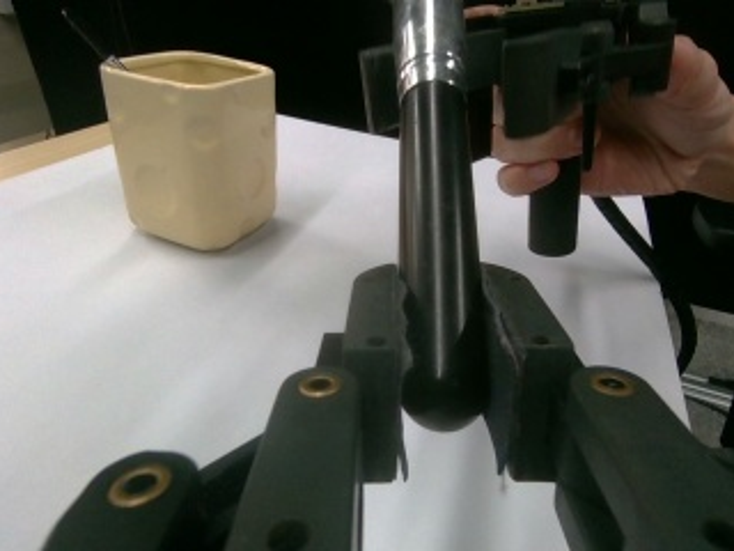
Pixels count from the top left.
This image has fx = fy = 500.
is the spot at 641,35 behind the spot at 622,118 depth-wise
No.

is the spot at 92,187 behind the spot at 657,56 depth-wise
Yes.

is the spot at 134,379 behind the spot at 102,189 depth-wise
No.

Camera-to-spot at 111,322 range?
Maybe 27.0 centimetres.

